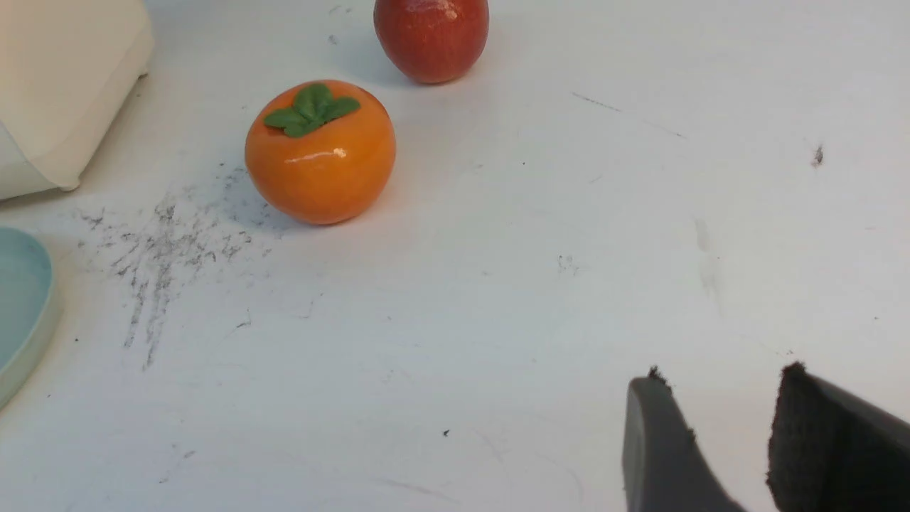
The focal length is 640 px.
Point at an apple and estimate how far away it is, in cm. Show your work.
Position in the image: (431, 30)
Endpoints: (379, 41), (485, 41)
Size in the image = 485 - 379 = 106 px
Real size: about 7.4 cm
Depth = focal length * real size / size in the image = 640 * 7.4 / 106 = 44.7 cm
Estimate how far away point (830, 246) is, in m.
0.297
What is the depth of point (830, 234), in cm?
30.3
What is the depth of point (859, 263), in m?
0.287
